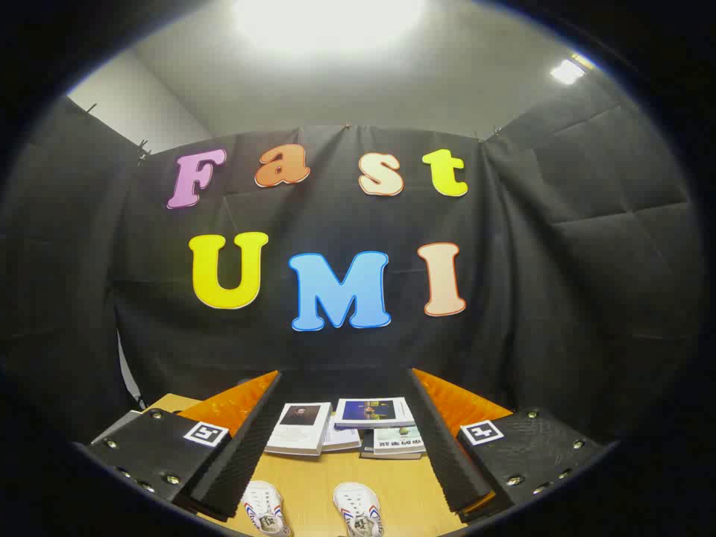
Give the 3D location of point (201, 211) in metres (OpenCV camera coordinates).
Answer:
(-0.674, -0.294, 0.883)

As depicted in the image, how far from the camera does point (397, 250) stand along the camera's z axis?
2.950 feet

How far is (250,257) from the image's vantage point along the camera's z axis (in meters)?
0.858

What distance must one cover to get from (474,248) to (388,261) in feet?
1.203

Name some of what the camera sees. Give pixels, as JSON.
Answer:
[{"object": "light wooden table", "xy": [310, 477]}]

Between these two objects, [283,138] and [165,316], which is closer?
[165,316]

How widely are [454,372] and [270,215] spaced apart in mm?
1012

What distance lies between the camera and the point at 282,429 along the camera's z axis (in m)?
0.511

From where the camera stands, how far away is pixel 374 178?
96.8cm

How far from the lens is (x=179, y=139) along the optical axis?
5.614 ft

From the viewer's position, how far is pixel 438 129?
1133 millimetres

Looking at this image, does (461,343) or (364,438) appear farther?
(461,343)

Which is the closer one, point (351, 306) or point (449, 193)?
point (351, 306)

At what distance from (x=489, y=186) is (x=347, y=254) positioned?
76.8 centimetres

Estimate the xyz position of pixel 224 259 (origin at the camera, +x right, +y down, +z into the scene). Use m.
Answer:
(-0.519, -0.046, 0.851)

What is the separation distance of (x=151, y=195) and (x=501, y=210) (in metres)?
1.717

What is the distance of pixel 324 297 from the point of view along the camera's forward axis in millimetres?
847

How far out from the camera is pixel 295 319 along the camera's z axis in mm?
829
